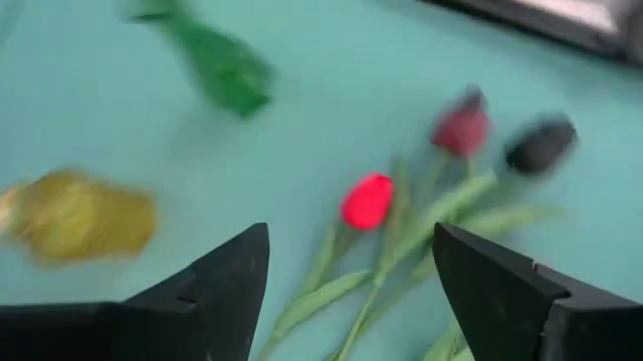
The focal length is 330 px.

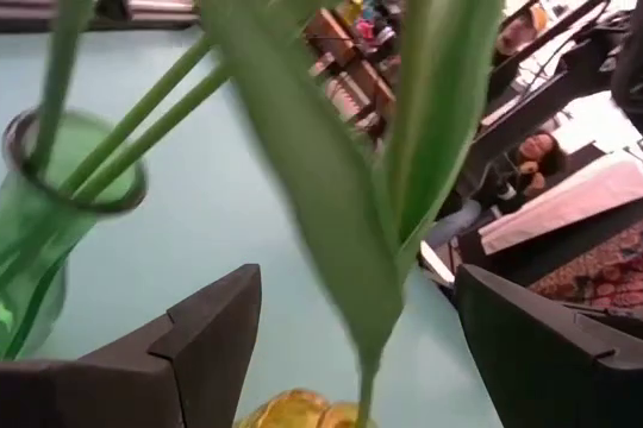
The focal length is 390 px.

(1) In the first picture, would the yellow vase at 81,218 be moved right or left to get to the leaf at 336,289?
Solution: right
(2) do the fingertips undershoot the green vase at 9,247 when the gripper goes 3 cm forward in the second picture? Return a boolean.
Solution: false
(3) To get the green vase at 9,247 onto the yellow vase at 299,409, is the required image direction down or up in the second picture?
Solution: down
